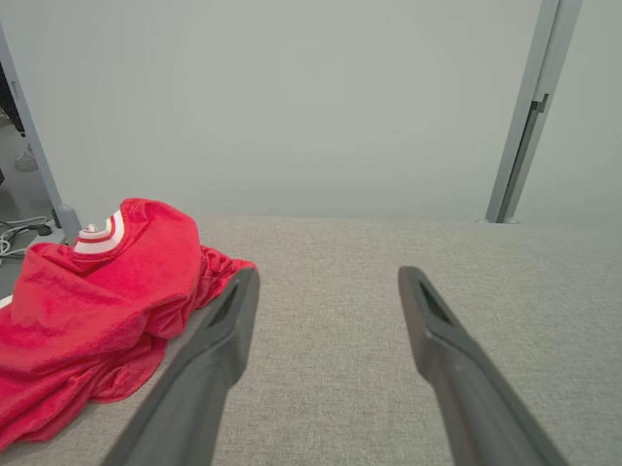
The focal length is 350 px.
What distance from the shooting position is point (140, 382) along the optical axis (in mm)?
245

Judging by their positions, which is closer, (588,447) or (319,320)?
(588,447)

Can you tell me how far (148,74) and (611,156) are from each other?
3.048 feet

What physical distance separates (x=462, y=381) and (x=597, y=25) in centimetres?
79.6

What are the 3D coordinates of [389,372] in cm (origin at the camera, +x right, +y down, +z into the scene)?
(5.6, 10.0, 24.2)

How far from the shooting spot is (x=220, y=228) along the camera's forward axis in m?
0.467

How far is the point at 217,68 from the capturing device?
0.677 m

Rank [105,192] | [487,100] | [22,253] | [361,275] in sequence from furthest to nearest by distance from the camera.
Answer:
[22,253], [105,192], [487,100], [361,275]

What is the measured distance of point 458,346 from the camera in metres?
0.071

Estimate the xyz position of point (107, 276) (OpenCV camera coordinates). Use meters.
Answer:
(-0.156, 0.034, 0.281)

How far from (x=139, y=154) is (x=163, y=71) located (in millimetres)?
182

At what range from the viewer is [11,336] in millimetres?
250

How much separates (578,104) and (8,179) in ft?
7.563

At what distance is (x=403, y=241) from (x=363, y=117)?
0.361 meters

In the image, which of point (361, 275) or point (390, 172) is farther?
point (390, 172)

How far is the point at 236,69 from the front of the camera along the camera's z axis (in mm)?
673

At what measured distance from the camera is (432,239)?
1.380ft

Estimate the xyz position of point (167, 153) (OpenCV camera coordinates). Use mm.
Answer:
(-297, -165, 766)

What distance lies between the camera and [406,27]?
2.003ft

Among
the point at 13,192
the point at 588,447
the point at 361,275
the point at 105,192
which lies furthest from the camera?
the point at 13,192

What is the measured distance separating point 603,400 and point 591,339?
6.0 centimetres

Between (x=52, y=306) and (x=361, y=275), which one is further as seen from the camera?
(x=361, y=275)

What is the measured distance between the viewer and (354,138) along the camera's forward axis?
0.710m
